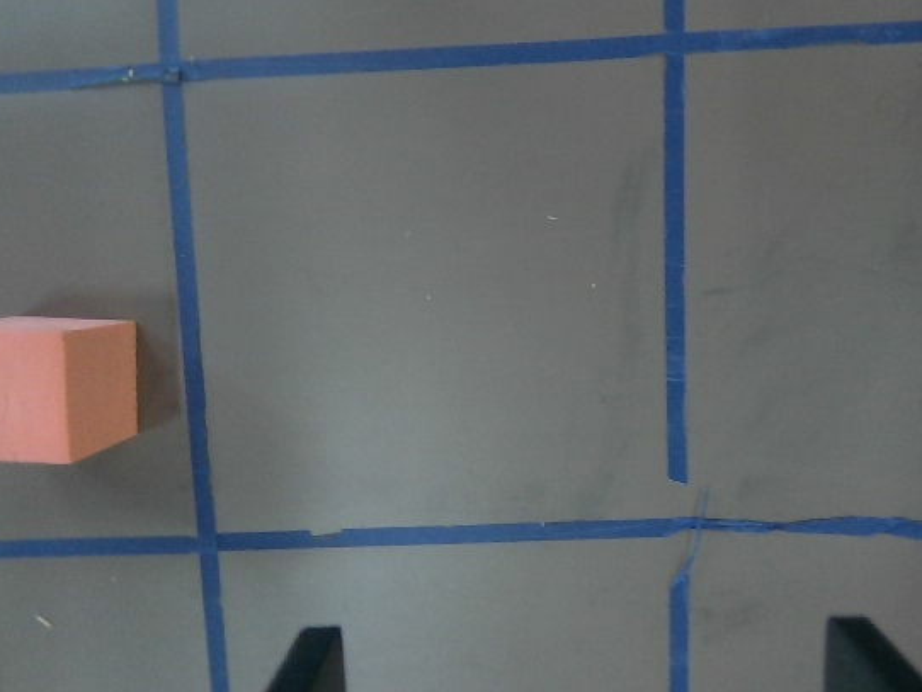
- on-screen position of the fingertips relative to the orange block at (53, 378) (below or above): Below
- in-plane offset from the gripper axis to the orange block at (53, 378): Left by 21 centimeters; up by 3 centimeters
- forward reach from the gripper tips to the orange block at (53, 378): 18 centimeters
